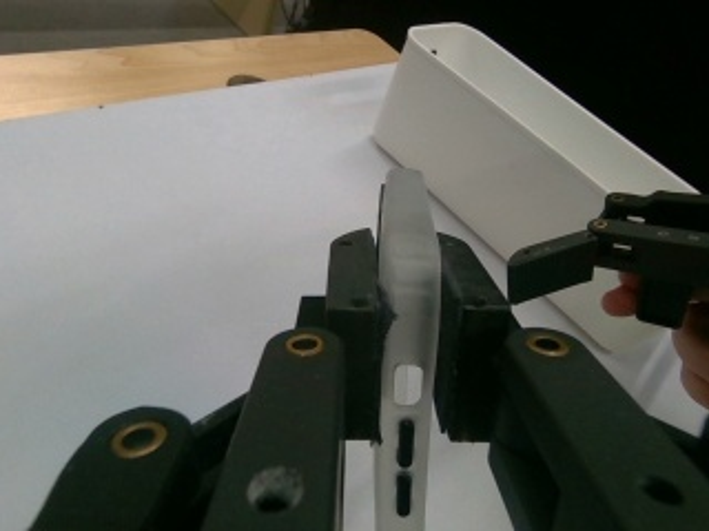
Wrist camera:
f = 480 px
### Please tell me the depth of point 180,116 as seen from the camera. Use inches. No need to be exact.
14 inches

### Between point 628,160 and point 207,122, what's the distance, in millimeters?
320 millimeters

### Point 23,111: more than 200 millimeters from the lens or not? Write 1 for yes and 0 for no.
1

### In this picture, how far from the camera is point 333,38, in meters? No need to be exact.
0.58 meters

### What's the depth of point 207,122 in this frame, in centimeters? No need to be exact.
36 centimeters

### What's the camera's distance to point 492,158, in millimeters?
342 millimeters

